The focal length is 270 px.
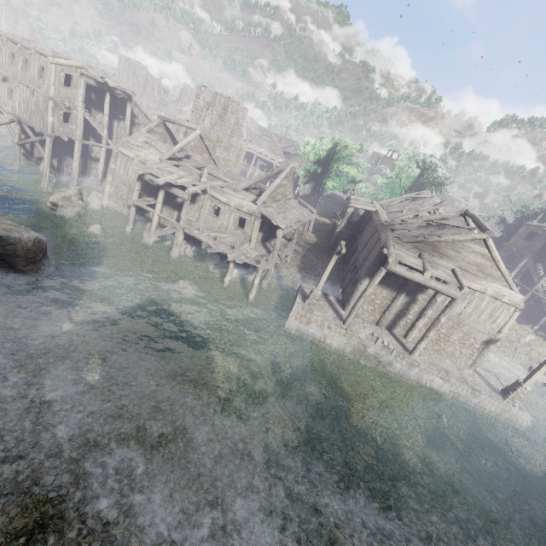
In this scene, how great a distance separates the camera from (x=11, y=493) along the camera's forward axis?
6.64 metres

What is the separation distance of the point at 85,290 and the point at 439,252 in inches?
825

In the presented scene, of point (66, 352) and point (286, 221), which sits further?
point (286, 221)

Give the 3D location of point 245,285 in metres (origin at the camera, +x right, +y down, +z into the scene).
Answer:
(-2.10, 0.94, 20.72)

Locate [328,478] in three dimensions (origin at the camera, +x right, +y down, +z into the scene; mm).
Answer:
(2042, 7615, 10133)

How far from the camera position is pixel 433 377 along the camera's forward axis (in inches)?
672

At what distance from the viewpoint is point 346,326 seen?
58.2 ft

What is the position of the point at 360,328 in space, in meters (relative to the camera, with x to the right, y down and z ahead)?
(5.89, 3.70, 18.38)

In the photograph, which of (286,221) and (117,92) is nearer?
(286,221)

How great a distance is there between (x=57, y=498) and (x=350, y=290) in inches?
704

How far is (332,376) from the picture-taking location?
15.3 metres

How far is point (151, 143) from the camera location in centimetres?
2331

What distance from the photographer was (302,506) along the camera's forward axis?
8969 millimetres

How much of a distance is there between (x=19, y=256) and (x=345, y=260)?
24.2 meters

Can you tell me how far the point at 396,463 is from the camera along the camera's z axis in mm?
11750

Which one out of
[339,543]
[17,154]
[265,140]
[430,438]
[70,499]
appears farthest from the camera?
[265,140]

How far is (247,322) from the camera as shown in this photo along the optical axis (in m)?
17.2

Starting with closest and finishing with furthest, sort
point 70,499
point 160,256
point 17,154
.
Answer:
point 70,499 → point 160,256 → point 17,154

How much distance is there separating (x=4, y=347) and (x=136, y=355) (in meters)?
4.51

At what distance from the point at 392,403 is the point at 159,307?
1405 centimetres

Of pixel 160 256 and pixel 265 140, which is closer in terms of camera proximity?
pixel 160 256

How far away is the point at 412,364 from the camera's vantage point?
17.1 m

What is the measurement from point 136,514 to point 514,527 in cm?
1431
